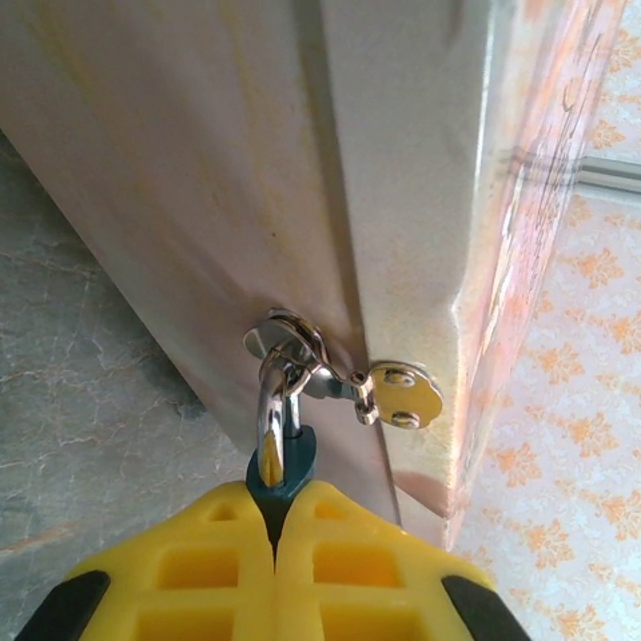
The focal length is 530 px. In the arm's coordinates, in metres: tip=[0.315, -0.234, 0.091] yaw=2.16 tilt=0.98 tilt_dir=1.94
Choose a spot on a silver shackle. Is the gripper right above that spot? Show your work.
Silver shackle: at (274, 393)
Going straight down, the gripper lands at: (17, 358)
Error right in the picture ≈ 0.008 m
Error up in the picture ≈ 0.022 m (measured parallel to the ground, though from here the point appears below the landing spot)
Picture right, in the arm's axes = (cos(yaw), sin(yaw)) = (cos(2.16), sin(2.16)) = (-0.556, 0.831)
Picture up, in the arm's axes = (-sin(yaw), cos(yaw)) = (-0.831, -0.556)
Move = error right * picture right + error up * picture up = 0.008 * (-0.556, 0.831) + 0.022 * (-0.831, -0.556) = (-0.023, -0.006) m
New position = tip + move = (0.315, -0.234) + (-0.023, -0.006) = (0.292, -0.240) m
Distance to move = sqrt((-0.023)^2 + (-0.006)^2) = 0.024 m
Lined up (within 0.02 m)? 0.024 >= 0.02, so no
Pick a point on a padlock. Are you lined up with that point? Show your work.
Padlock: at (281, 470)
Going straight down, the gripper lands at: (17, 358)
Error right in the picture ≈ 0.001 m
Error up in the picture ≈ 0.012 m (measured parallel to the ground, though from here the point appears below the landing spot)
Picture right, in the arm's axes = (cos(yaw), sin(yaw)) = (cos(2.16), sin(2.16)) = (-0.556, 0.831)
Picture up, in the arm's axes = (-sin(yaw), cos(yaw)) = (-0.831, -0.556)
Move = error right * picture right + error up * picture up = 0.001 * (-0.556, 0.831) + 0.012 * (-0.831, -0.556) = (-0.011, -0.006) m
New position = tip + move = (0.315, -0.234) + (-0.011, -0.006) = (0.304, -0.240) m
Distance to move = sqrt((-0.011)^2 + (-0.006)^2) = 0.013 m
Lined up (within 0.02 m)? 0.013 < 0.02, so yes
